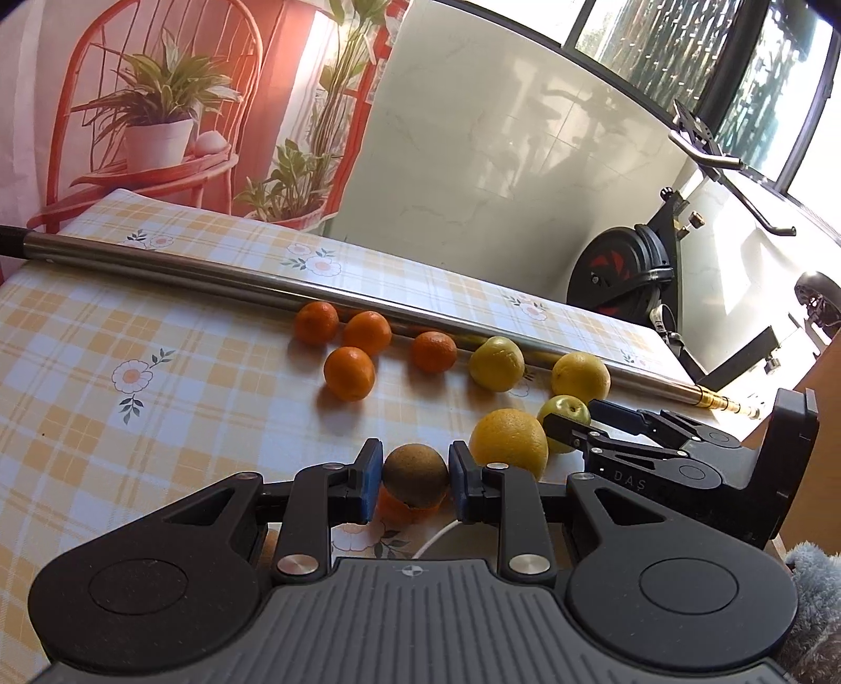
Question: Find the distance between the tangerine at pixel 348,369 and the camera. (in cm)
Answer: It's 26.1 cm away.

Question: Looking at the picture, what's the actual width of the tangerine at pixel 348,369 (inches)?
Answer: About 1.4 in.

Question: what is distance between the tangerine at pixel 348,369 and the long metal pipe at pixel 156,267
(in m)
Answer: Looks like 0.196 m.

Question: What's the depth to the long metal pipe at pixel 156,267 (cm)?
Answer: Estimated at 27.9 cm.

